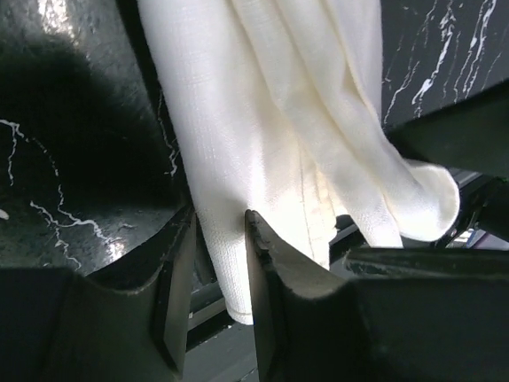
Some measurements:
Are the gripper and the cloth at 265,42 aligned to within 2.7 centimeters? no
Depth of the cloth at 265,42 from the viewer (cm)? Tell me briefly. 12.5 centimeters, roughly.
